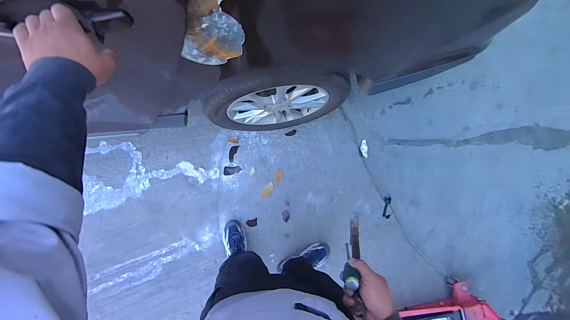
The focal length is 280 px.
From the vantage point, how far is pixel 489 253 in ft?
5.069

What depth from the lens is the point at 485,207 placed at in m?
1.577

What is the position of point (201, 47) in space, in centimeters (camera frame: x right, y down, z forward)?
(-19.1, -25.7, 63.1)

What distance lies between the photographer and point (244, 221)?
1.421 metres

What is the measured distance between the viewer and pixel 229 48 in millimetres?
643

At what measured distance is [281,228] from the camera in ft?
4.722

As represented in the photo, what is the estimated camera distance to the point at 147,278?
134.2 centimetres

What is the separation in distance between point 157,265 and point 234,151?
0.675 metres

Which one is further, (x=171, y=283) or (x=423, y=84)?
(x=423, y=84)

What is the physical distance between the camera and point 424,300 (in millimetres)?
1411

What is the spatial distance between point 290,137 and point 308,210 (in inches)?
15.90

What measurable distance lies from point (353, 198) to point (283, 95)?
72.6 cm

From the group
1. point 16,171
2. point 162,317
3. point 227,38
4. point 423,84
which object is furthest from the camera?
point 423,84

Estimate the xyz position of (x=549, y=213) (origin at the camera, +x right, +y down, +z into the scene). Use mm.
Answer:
(1526, 307, 1590)

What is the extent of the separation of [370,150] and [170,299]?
1.297 m

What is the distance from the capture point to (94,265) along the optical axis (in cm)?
142.5

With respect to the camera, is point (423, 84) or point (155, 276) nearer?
point (155, 276)

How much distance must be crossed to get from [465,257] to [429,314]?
1.314 feet

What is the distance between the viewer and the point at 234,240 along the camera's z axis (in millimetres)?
1332

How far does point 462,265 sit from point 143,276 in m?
1.685

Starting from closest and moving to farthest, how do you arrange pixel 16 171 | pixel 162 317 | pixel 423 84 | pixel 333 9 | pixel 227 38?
1. pixel 16 171
2. pixel 227 38
3. pixel 162 317
4. pixel 333 9
5. pixel 423 84

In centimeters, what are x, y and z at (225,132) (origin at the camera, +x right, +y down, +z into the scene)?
(-31.5, -14.4, 146.0)
